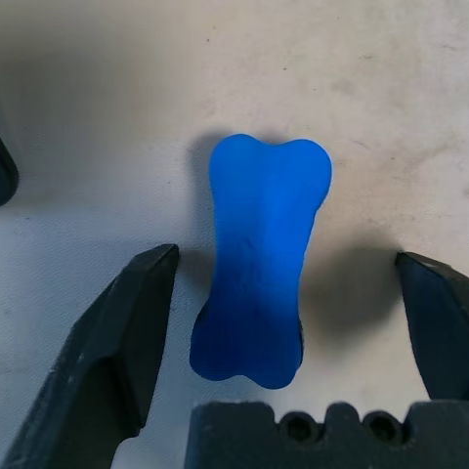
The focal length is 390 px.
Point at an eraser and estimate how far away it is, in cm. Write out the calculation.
Pixel: (259, 269)
Edge pixels: (248, 378), (273, 144)
Apparent span = √((273 - 248)² + (378 - 144)²) = 235 px
Physical span ≈ 7.0 cm
Depth = focal length × physical span / apparent span = 390 × 7.0 / 235 = 11.6 cm
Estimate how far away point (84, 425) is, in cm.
6.4
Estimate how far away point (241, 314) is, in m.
0.115
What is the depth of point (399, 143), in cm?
12.3
